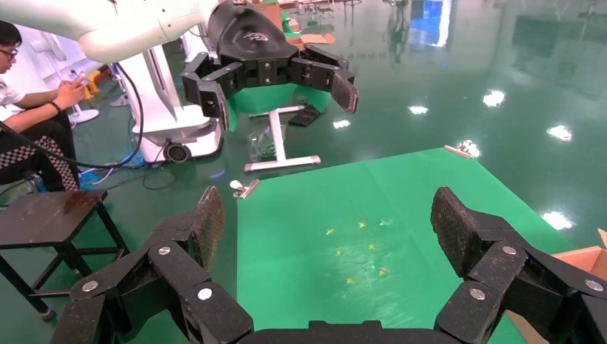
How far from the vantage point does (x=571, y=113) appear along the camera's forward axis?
2338 mm

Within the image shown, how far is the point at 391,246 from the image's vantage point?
60.0 centimetres

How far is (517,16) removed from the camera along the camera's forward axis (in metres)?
4.193

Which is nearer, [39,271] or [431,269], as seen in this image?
[431,269]

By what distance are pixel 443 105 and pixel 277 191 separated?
2243 mm

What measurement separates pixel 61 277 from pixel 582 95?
3728 millimetres

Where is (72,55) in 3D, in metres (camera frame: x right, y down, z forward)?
(-2.634, -1.333, 3.683)

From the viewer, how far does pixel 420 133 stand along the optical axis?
2287 millimetres

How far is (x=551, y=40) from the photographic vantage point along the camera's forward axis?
3477 millimetres

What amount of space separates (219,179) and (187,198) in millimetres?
253

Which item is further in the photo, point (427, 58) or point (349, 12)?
point (349, 12)

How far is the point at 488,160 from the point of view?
1970 mm

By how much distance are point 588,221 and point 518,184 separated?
348 millimetres

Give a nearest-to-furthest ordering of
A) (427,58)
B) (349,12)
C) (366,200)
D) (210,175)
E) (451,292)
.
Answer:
(451,292) → (366,200) → (210,175) → (427,58) → (349,12)

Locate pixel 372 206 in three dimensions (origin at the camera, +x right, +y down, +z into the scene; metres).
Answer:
(0.150, 0.075, 0.698)

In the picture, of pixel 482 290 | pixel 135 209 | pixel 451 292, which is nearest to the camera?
pixel 482 290

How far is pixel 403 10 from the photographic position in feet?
15.680

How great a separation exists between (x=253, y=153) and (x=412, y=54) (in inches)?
87.46

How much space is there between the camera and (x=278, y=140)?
2.097 meters

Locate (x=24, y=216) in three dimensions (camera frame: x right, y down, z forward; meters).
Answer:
(-1.037, 0.164, 1.192)

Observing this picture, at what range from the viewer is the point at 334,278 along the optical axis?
549mm

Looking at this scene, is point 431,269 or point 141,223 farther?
point 141,223

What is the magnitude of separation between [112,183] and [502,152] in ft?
8.534
